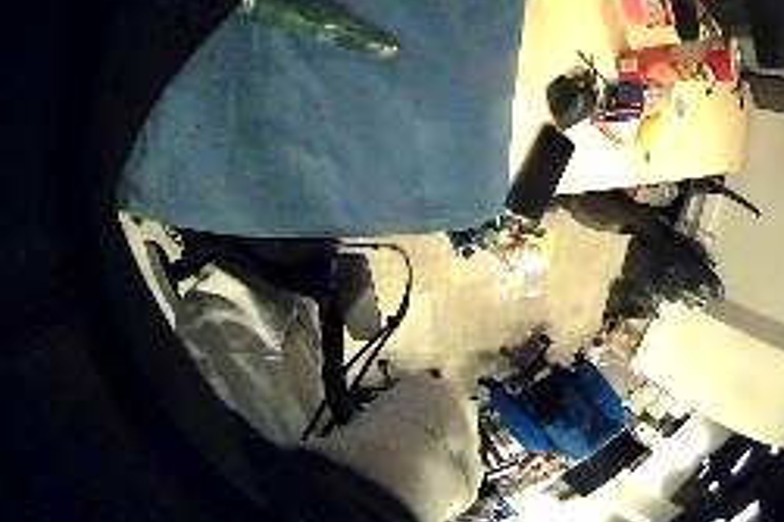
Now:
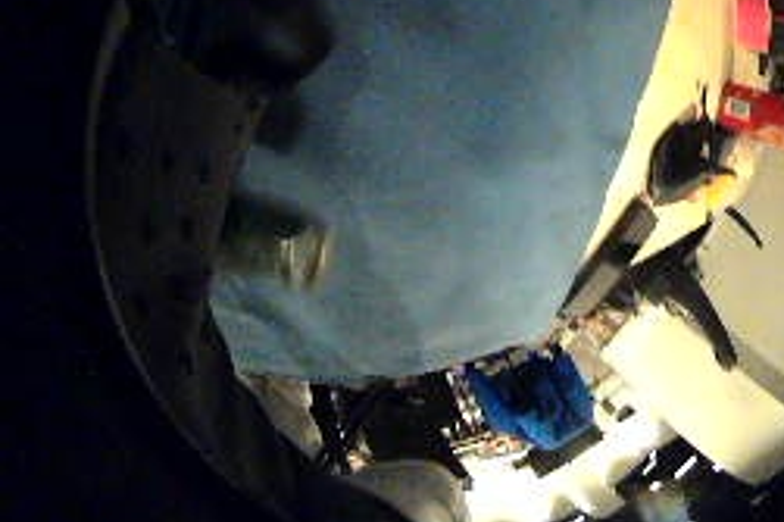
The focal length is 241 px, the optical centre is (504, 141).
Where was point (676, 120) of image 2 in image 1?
[564, 75]
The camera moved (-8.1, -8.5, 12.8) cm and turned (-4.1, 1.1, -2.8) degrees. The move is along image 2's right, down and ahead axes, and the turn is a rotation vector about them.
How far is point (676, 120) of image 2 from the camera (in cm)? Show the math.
Same point in image 1: (564, 75)
Lens distortion: too large to triangulate
Estimated depth ≈ 18.5 cm
